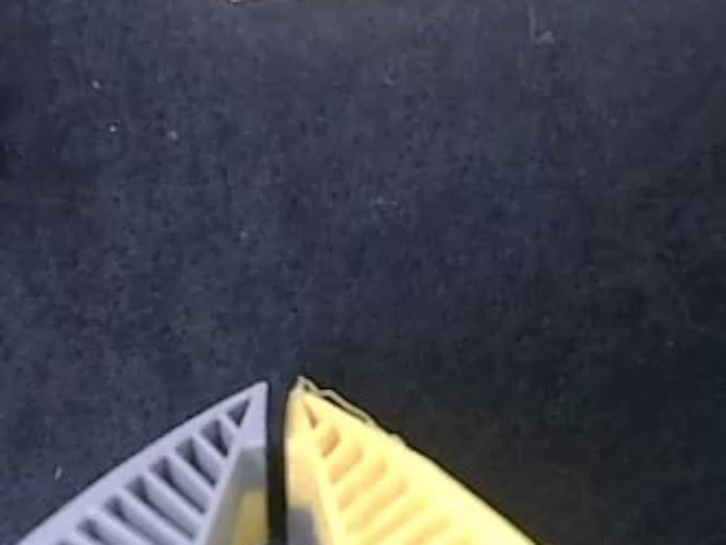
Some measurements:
Q: I'd like the distance from the camera to the bare black cloth located at [635, 184]. Tell me briefly.
A: Roughly 13.4 centimetres.
Q: Along the viewing direction, how far away is the surface at [724, 73]? Tell me briefly.
A: Estimated at 13.4 centimetres.
Q: Tell me the distance from the viewpoint to the surface at [350, 427]. Tell me briefly.
A: Maybe 11.9 centimetres.
Q: How far away does the surface at [226, 421] sit from the point where this was shot? Answer in a sentence.
A: It's 11.9 centimetres away.
Q: How far off is the surface at [300, 18] from whoever took this picture? Answer in a sentence.
A: Its depth is about 13.9 centimetres.
Q: Quick one: depth of the surface at [333, 338]? Tell me briefly.
A: Looks like 13.7 centimetres.
Q: Depth to the surface at [276, 377], please. Answer in a sentence.
A: The camera is 13.8 centimetres from the surface at [276, 377].
Q: Distance of the surface at [226, 421] relative to the bare black cloth located at [635, 184]? Tell me briefly.
A: About 6.2 centimetres.
